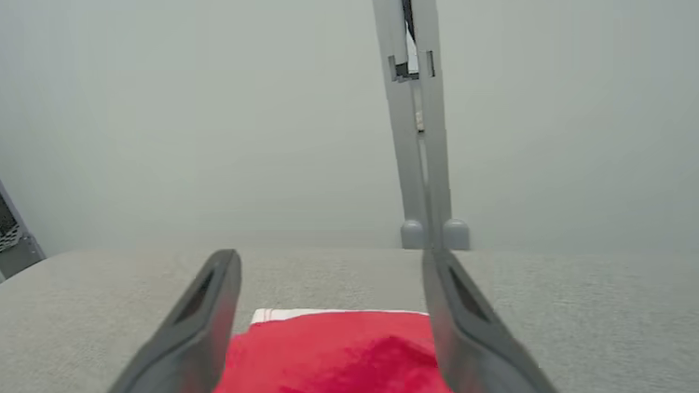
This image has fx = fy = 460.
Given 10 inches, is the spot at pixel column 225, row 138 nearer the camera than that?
No.
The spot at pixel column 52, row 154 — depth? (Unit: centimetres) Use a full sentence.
The spot at pixel column 52, row 154 sits 97.4 centimetres from the camera.
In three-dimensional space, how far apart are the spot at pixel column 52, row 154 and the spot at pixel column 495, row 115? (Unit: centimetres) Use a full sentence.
distance from the spot at pixel column 52, row 154 to the spot at pixel column 495, row 115 is roughly 91.1 centimetres
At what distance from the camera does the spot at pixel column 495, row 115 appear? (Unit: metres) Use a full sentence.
Seen from the camera, the spot at pixel column 495, row 115 lies at a depth of 0.660 metres.
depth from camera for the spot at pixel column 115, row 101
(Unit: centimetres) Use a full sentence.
The depth of the spot at pixel column 115, row 101 is 85.5 centimetres.
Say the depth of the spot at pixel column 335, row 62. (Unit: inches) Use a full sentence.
The depth of the spot at pixel column 335, row 62 is 27.4 inches.
